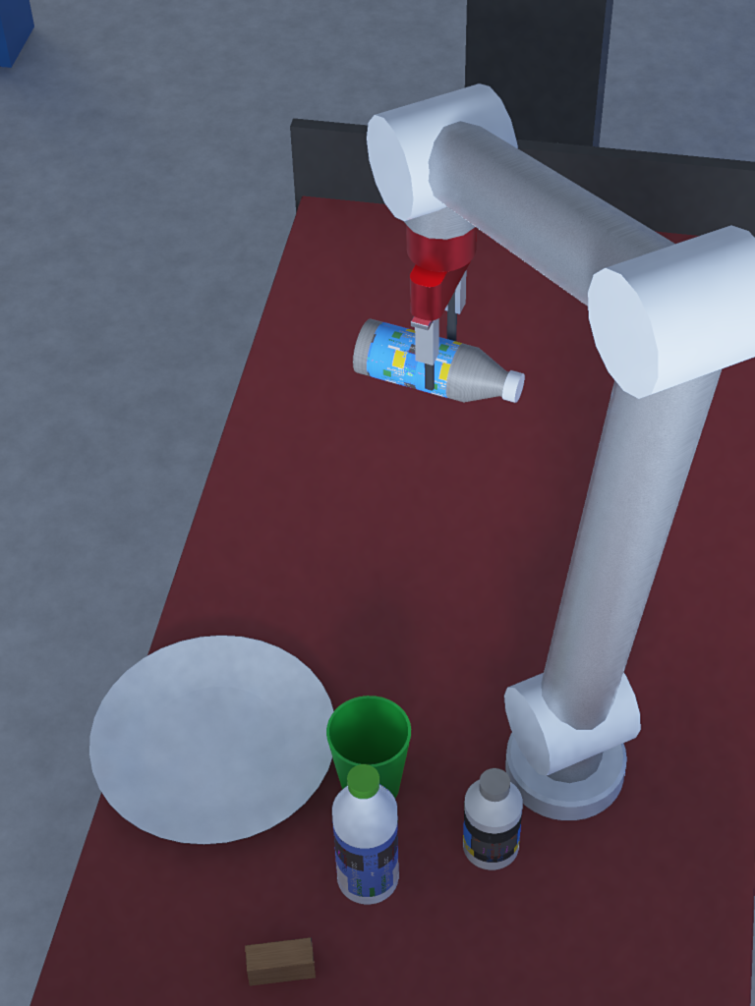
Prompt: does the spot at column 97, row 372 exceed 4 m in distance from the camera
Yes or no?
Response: no

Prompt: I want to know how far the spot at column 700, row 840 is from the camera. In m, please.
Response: 1.71 m

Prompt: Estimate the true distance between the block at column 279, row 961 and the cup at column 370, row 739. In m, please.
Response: 0.26 m

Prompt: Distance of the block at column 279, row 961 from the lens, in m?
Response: 1.59 m

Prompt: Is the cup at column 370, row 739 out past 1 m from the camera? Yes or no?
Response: yes

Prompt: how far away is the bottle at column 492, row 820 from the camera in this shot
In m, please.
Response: 1.62 m

